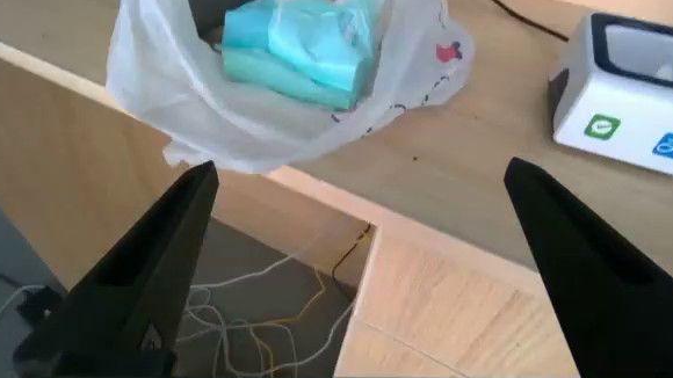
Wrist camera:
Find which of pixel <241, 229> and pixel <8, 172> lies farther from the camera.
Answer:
Pixel <241, 229> is more distant.
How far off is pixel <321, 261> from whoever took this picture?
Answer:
About 1253 millimeters from the camera.
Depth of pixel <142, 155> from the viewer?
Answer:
It's about 1091 millimeters away.
